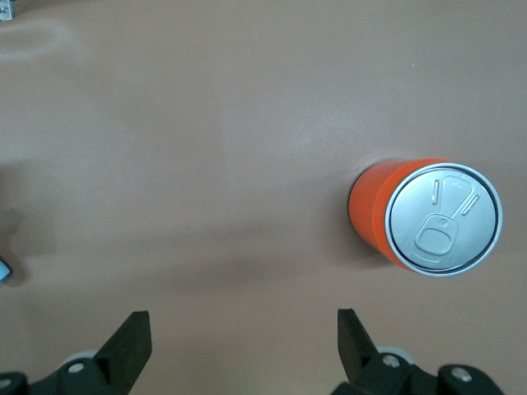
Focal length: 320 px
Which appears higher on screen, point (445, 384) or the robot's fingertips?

the robot's fingertips

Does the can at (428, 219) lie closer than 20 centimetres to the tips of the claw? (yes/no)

no

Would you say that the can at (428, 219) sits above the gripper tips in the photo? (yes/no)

yes

